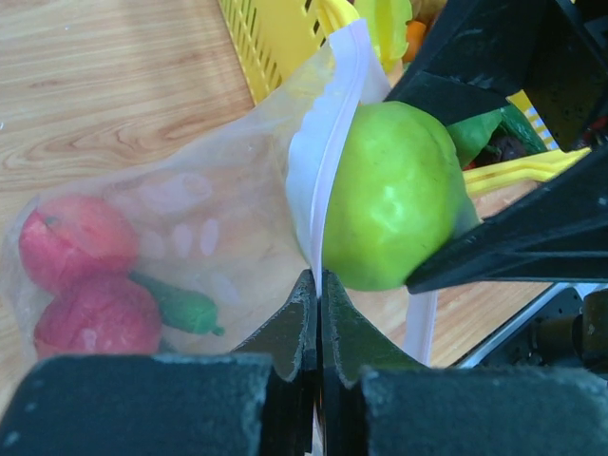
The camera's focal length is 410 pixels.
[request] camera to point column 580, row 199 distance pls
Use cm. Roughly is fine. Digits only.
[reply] 10
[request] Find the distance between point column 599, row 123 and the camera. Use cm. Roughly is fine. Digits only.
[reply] 14
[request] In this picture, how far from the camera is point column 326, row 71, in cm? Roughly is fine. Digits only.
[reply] 15
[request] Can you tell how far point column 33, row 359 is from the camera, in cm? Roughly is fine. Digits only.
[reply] 33
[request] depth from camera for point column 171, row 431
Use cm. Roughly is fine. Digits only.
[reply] 3
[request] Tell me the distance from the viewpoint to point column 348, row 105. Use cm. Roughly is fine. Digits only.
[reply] 14
